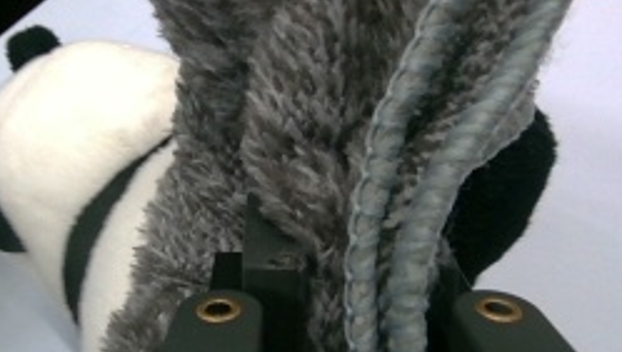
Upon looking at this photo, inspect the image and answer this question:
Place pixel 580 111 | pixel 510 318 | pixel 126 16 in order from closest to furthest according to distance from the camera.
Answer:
pixel 510 318, pixel 580 111, pixel 126 16

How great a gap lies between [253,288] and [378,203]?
22mm

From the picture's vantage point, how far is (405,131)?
0.253ft

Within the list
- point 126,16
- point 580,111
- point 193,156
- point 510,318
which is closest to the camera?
point 510,318

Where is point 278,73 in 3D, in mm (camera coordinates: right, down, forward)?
(-5, -16, 85)

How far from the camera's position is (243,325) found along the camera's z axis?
0.224 ft

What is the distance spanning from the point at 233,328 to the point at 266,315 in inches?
0.43

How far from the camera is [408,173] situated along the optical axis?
77 mm

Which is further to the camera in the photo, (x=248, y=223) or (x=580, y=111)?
(x=580, y=111)

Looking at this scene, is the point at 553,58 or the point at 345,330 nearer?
the point at 345,330

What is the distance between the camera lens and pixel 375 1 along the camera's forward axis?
0.270 feet

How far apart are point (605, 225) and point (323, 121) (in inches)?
8.55

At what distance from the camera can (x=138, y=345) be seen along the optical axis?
0.10 meters

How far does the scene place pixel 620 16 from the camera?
0.33 m

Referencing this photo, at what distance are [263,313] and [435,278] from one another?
0.03 metres

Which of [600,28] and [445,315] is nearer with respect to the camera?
[445,315]

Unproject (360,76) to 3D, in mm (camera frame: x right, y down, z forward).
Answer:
(7, -15, 84)

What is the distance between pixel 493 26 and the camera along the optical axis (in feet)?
0.25

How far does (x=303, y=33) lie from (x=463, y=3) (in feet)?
0.08

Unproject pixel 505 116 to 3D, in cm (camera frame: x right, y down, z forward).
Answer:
(2.6, -0.8, 7.4)

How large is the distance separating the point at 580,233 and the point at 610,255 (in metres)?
0.02

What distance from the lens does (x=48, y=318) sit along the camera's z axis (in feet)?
1.00

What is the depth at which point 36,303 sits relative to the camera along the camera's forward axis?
0.31m
